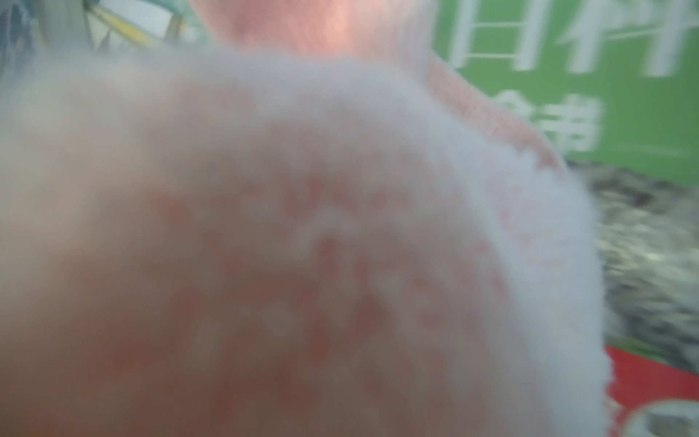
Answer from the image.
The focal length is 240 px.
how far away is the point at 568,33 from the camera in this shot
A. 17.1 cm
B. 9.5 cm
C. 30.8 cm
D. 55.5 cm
B. 9.5 cm
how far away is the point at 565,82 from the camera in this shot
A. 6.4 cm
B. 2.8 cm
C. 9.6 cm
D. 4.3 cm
C. 9.6 cm
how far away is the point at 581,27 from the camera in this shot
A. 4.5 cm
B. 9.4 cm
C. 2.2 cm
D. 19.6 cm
B. 9.4 cm
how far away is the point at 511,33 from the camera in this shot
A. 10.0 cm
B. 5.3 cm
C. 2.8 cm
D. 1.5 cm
A. 10.0 cm
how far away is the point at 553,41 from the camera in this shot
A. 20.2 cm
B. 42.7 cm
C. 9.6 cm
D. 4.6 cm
C. 9.6 cm
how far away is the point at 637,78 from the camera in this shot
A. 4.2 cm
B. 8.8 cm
B. 8.8 cm
